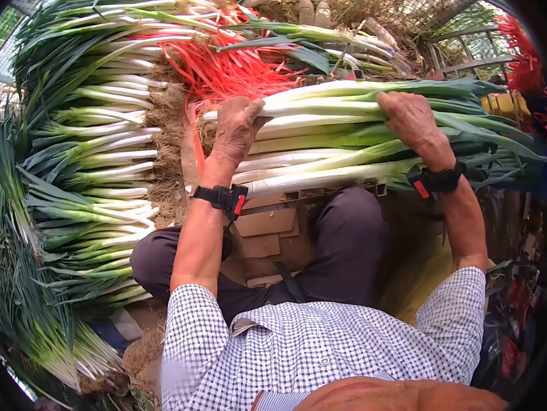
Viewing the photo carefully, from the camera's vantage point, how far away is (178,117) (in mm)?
689

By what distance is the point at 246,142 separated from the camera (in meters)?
0.368

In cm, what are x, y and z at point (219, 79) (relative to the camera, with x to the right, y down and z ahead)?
(-20.5, -49.1, 69.5)

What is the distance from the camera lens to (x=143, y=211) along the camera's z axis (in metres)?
0.686

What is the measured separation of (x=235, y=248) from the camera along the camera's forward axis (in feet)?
2.673

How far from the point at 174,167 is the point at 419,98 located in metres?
0.778

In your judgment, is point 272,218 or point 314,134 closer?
point 314,134

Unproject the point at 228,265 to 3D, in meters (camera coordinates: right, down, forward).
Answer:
(-0.181, 0.248, 0.824)

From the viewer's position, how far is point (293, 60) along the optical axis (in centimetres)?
69.2

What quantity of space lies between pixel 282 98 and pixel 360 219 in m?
0.277

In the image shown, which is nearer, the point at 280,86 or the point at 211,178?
the point at 211,178

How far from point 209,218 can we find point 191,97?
64.5 centimetres

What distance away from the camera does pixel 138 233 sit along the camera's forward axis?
686 mm

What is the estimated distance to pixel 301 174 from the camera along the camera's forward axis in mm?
420

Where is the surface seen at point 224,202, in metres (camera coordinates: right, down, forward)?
(-0.092, -0.005, 0.393)

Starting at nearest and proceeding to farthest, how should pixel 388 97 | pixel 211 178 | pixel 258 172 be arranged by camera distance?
pixel 388 97, pixel 211 178, pixel 258 172

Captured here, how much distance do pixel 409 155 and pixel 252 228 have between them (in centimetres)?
60.6

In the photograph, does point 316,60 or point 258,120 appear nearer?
point 258,120

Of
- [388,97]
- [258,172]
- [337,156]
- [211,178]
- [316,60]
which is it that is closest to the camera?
[388,97]

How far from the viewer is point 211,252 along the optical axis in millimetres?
329

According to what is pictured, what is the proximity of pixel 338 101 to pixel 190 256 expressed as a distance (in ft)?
1.316

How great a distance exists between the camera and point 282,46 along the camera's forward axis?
665 mm

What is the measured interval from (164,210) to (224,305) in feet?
1.455
